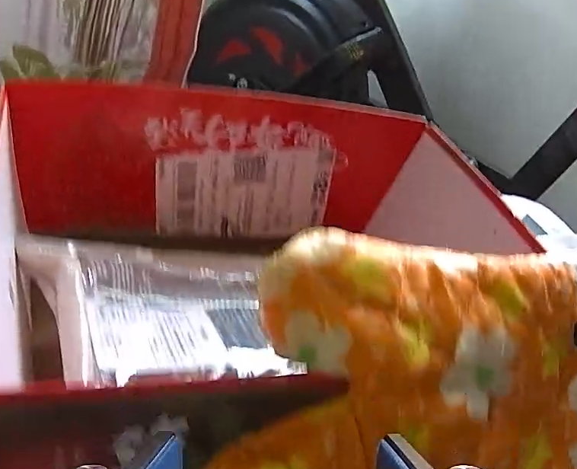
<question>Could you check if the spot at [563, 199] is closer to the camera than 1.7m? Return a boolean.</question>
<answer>true</answer>
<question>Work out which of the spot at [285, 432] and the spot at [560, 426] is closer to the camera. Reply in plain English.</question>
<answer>The spot at [285, 432] sits closer.</answer>
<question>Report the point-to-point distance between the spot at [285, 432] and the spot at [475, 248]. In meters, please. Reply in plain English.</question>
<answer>I'd say 0.233m.</answer>
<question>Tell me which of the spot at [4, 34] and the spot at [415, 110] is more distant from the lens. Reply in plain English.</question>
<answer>The spot at [415, 110] is further away.</answer>
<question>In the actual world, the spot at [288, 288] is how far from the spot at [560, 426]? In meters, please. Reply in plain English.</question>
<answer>That's roughly 0.146m.</answer>
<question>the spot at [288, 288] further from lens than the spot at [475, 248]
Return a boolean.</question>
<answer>false</answer>
